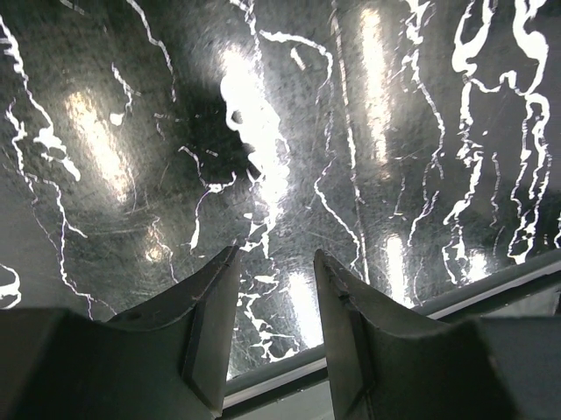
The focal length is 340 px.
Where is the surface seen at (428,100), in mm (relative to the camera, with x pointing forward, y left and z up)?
(196, -84, 65)

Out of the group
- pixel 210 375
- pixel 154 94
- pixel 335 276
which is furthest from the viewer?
pixel 154 94

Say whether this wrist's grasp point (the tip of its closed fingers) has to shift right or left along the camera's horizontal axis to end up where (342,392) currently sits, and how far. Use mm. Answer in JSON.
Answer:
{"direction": "right", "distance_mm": 17}

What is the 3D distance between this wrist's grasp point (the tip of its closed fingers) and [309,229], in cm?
6.7

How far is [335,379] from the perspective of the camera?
0.317ft

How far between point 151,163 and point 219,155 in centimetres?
3.4

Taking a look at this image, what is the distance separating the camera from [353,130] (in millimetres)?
192

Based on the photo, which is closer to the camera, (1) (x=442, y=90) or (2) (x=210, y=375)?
(2) (x=210, y=375)

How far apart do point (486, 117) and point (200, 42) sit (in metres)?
0.176

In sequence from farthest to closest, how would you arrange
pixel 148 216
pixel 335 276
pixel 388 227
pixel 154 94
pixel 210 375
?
pixel 388 227
pixel 148 216
pixel 154 94
pixel 335 276
pixel 210 375

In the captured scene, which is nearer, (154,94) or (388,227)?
(154,94)

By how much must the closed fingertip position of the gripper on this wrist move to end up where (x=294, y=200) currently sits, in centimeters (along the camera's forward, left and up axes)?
(5.2, -1.0, 2.7)

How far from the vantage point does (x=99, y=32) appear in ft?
0.465

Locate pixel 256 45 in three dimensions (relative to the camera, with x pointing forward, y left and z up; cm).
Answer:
(16.0, 1.2, 7.9)

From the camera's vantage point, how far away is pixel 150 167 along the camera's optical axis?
0.171 meters

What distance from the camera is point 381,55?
17.8 centimetres

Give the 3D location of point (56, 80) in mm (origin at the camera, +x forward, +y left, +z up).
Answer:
(145, 97, 57)

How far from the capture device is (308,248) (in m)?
0.219

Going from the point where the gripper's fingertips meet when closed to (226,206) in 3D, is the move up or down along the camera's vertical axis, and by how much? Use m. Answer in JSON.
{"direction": "up", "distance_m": 0.023}

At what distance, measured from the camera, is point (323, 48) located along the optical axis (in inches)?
6.63

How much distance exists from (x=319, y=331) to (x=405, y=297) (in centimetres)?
7.2

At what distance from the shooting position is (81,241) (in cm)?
17.7

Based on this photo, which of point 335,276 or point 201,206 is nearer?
point 335,276

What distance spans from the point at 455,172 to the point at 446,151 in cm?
1.8

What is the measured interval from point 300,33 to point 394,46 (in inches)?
2.05

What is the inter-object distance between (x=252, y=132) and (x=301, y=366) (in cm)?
18.8

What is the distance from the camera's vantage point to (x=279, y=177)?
19.2 centimetres
